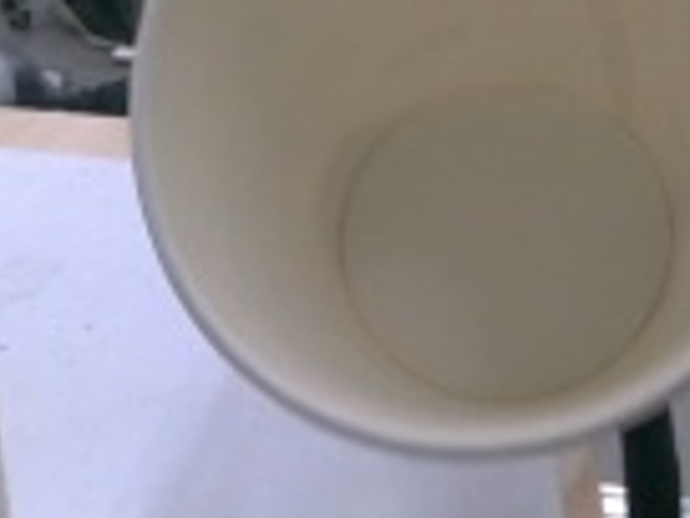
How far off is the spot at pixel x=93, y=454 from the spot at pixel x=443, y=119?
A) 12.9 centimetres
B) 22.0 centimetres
B)
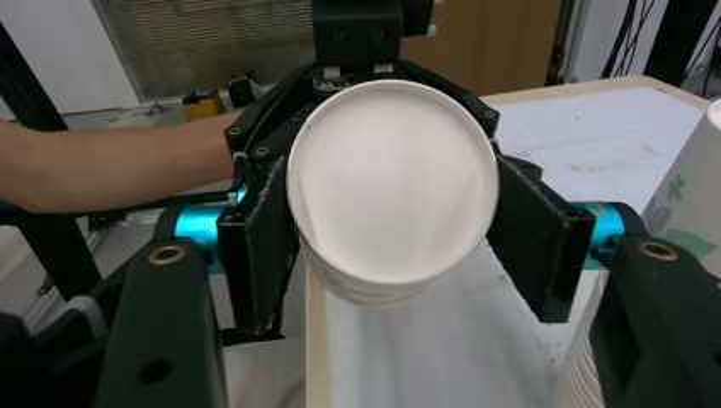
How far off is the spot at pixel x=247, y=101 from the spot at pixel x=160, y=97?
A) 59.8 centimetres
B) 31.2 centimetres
A)
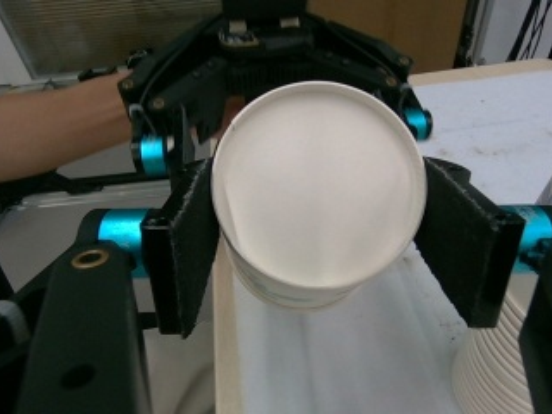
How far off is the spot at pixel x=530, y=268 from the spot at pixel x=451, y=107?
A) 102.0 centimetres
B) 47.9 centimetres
B)
